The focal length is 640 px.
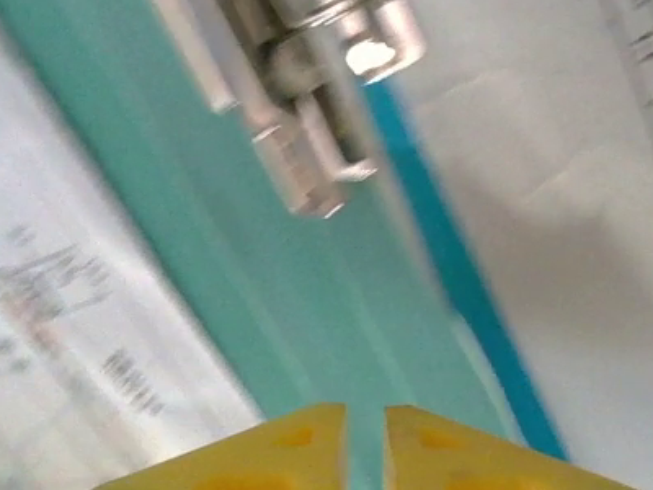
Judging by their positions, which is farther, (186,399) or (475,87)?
(186,399)

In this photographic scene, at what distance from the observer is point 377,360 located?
0.120 meters

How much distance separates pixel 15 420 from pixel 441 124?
5.94 inches

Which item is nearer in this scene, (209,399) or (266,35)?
(266,35)

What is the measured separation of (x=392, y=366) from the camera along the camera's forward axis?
0.119 metres

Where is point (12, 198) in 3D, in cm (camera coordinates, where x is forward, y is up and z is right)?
(13.2, 1.0, -6.3)

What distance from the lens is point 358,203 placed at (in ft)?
0.336

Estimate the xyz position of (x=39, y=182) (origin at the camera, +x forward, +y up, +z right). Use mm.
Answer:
(126, 12, -55)

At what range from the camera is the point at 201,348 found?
0.446ft

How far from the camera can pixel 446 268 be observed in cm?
10.3

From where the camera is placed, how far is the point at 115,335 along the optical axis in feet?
0.473

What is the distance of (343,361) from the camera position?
0.404ft

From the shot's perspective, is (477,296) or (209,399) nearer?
(477,296)

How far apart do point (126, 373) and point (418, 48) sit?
0.340 ft

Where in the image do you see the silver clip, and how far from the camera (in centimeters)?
(302, 61), 9.2 centimeters

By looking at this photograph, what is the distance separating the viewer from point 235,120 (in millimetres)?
102

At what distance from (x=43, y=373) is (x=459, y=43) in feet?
0.433
